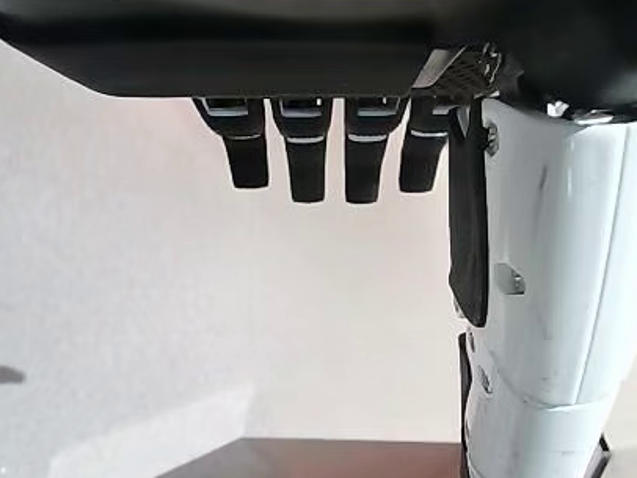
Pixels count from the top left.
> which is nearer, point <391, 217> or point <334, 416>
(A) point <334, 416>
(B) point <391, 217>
A
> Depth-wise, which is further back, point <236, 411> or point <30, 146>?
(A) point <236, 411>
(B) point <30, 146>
A
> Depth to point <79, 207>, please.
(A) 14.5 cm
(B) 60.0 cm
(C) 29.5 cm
B
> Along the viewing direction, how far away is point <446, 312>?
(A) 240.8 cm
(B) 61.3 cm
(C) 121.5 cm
C
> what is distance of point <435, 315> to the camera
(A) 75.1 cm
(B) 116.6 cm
B
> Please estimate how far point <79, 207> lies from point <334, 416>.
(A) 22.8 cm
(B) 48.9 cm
B
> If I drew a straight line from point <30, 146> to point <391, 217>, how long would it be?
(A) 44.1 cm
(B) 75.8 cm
B
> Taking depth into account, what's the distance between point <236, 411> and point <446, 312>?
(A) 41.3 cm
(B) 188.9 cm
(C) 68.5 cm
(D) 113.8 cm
C
